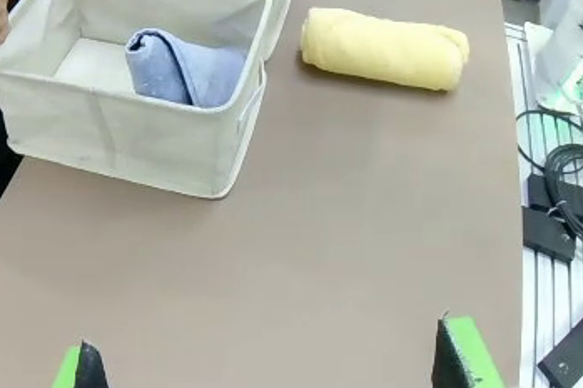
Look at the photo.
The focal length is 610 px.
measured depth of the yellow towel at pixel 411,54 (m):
0.74
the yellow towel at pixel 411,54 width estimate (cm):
8
